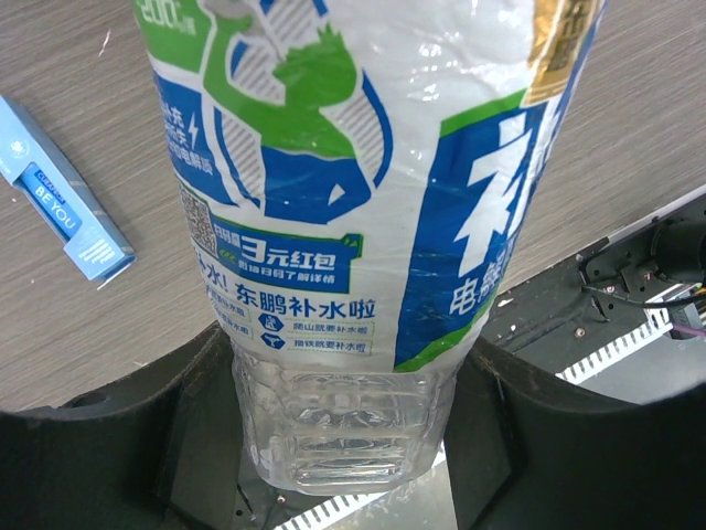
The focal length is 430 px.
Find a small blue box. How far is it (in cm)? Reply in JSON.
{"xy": [33, 165], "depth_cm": 35.1}
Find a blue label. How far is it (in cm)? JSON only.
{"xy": [45, 193], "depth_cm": 35.8}
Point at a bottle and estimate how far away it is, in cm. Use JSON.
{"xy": [359, 144], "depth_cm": 5.6}
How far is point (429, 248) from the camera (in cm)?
6.7
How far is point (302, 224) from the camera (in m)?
0.06
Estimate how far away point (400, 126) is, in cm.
5.4
